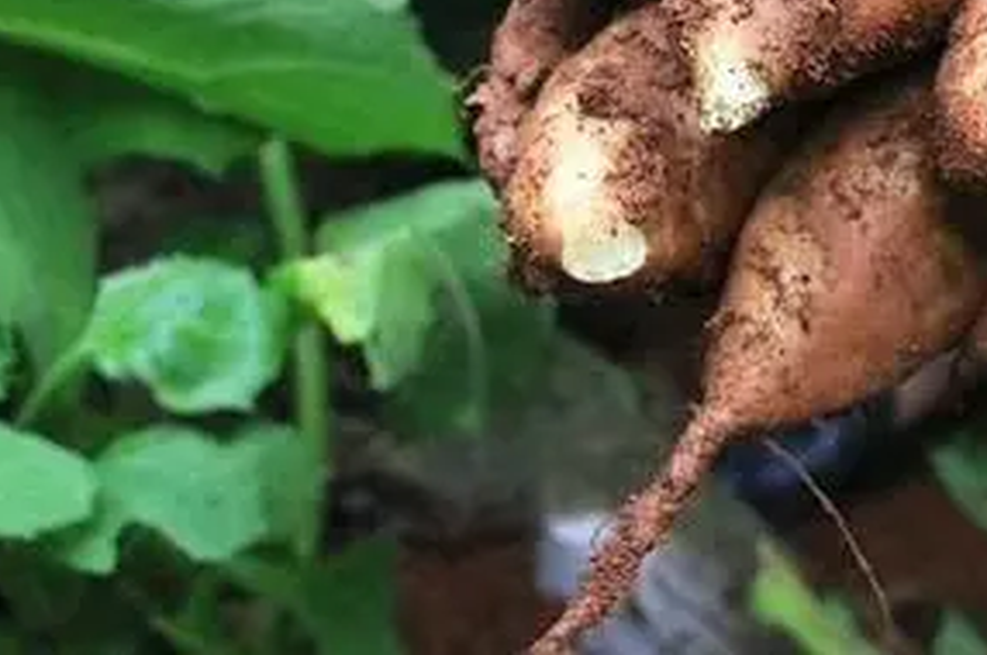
Which is the more faraway one, the plant stem @ (305, 329) or point (898, 184)?
the plant stem @ (305, 329)
From the camera, how far is point (364, 63)?
4.8 feet
What distance is there between point (364, 63) and the plant stem @ (305, 329)?
0.4 feet
What depth would a depth sensor at the camera report for point (339, 91)?
4.8 feet
Need depth of point (229, 346) from the camera.
4.6 feet
How far is point (898, 184) from point (229, 346)?
1.0 feet
